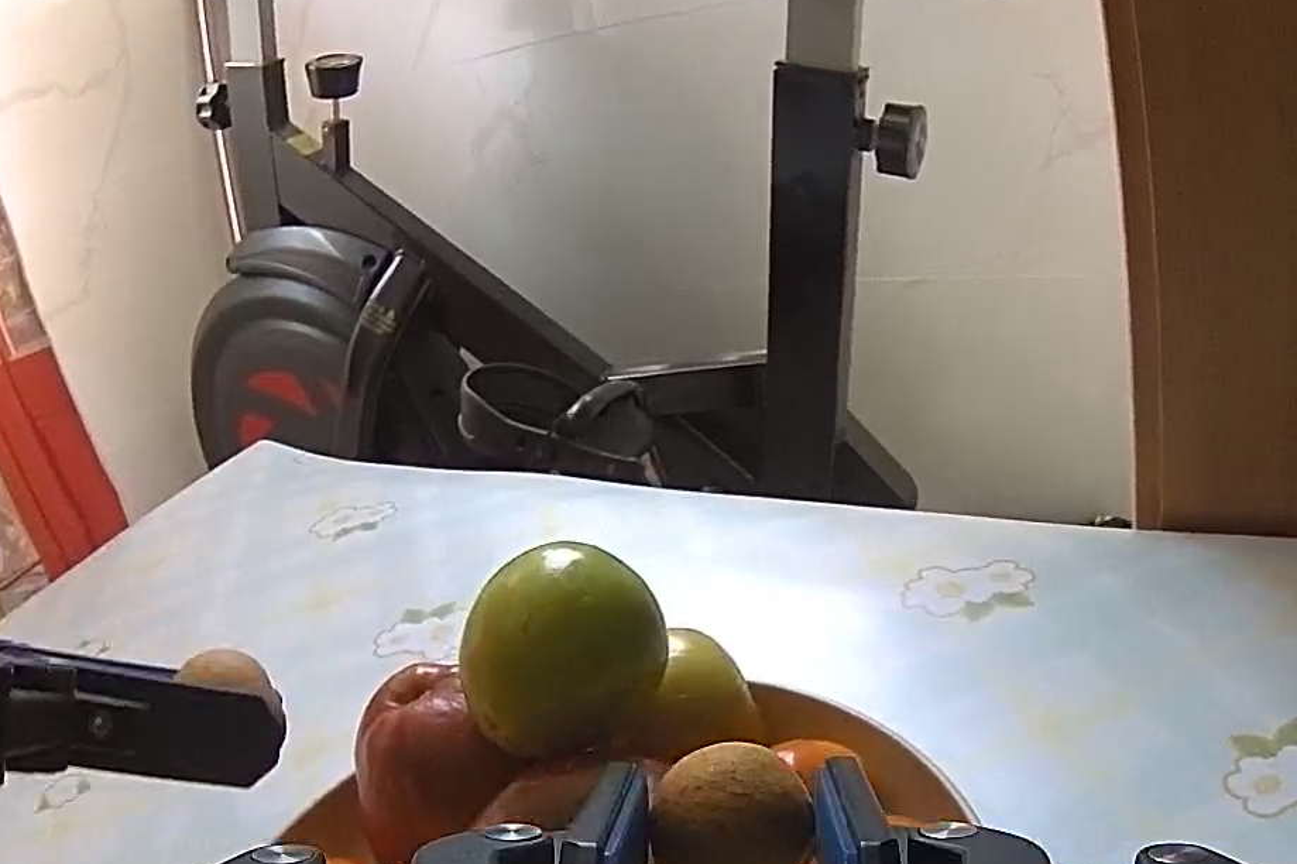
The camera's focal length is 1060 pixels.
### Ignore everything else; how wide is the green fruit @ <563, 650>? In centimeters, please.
4.8 centimeters

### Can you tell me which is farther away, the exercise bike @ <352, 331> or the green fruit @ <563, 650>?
The exercise bike

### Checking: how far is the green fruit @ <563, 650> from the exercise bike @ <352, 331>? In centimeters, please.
83.7 centimeters

